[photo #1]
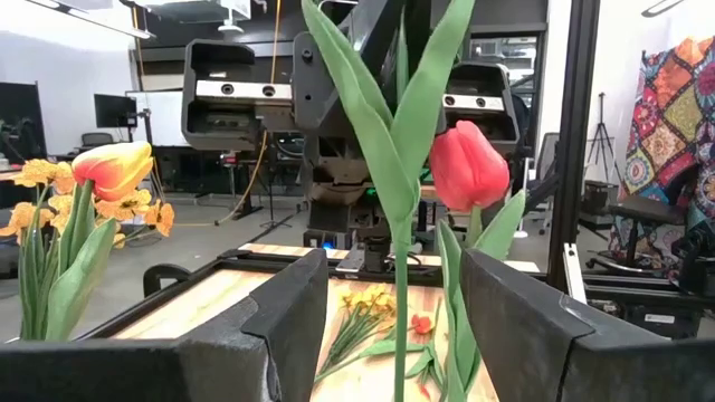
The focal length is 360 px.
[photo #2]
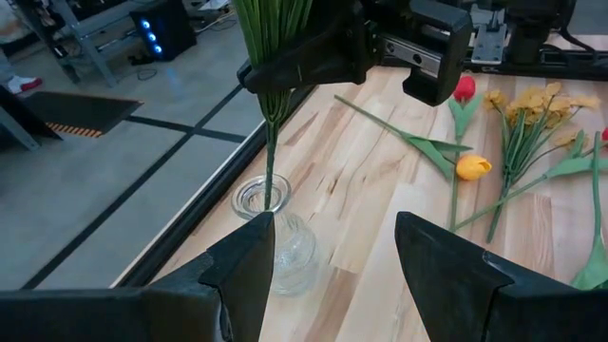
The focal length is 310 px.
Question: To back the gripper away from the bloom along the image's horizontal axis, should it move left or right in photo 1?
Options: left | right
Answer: right

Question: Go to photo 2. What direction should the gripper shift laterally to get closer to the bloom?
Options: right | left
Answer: right

